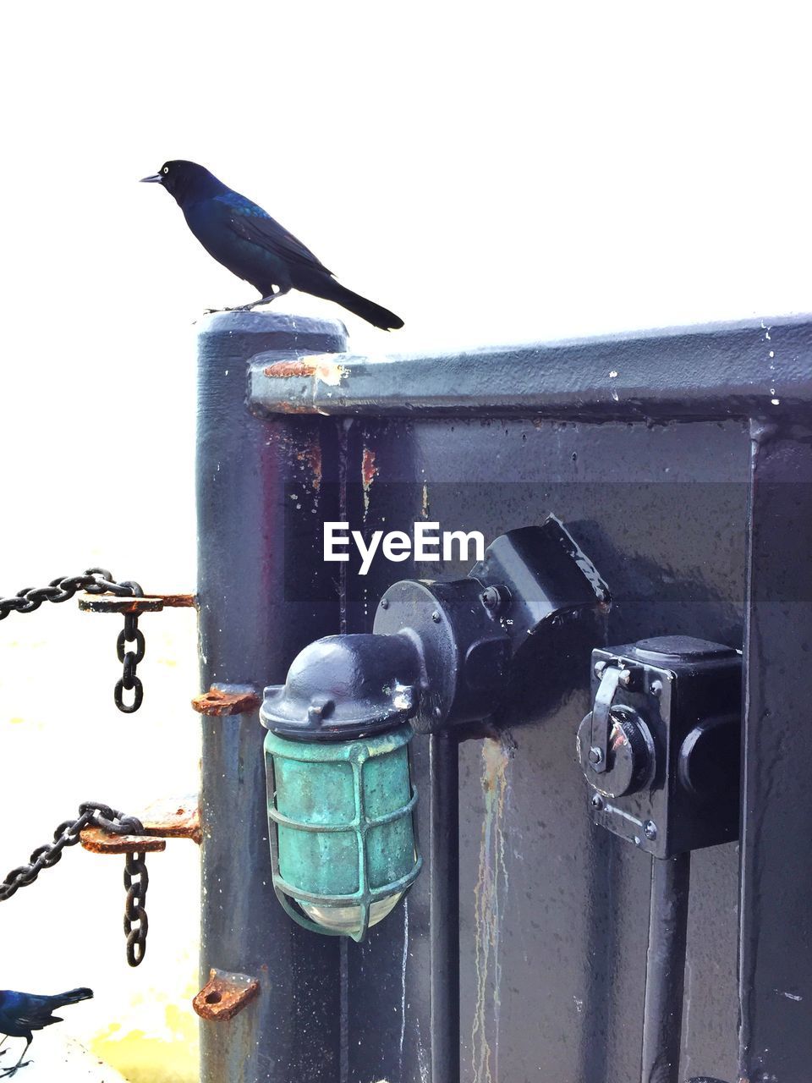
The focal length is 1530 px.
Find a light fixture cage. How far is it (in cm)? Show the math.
Pixel: (332, 827)
Edges: (337, 935), (345, 742)
Size in pixels = √((345 - 337)² + (935 - 742)²) = 193 px
Real size ≈ 16.5 cm
Depth = focal length · real size / size in pixels = 1530 · 16.5 / 193 = 130.8 cm
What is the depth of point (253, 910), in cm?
157.6
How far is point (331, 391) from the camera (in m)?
1.474
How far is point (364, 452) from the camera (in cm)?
159.9
